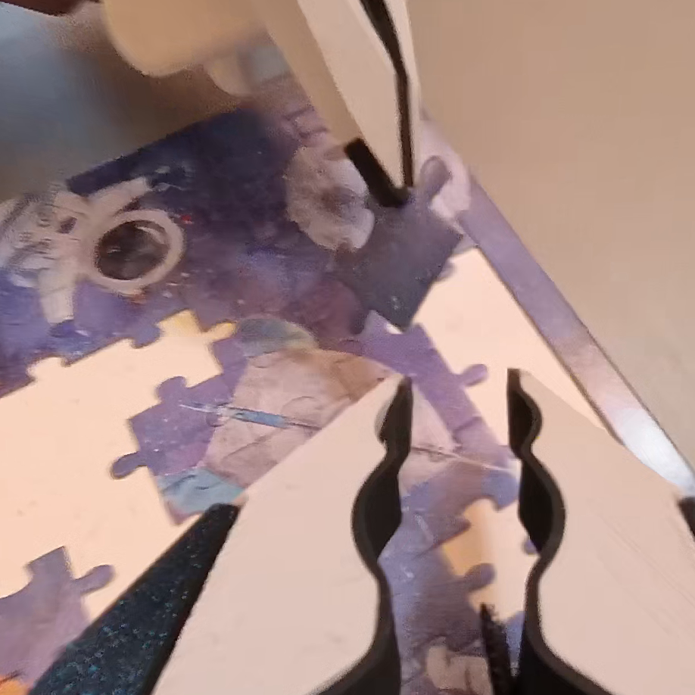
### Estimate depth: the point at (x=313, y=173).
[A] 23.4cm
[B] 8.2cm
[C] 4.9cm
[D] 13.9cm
A

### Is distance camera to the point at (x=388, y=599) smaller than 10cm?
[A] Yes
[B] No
A

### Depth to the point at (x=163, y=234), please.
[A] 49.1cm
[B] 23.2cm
B

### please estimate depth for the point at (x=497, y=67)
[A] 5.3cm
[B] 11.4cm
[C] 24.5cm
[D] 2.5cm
C

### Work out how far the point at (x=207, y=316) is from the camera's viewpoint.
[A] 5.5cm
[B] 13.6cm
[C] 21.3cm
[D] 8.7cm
C

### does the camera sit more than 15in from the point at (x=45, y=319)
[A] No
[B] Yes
A

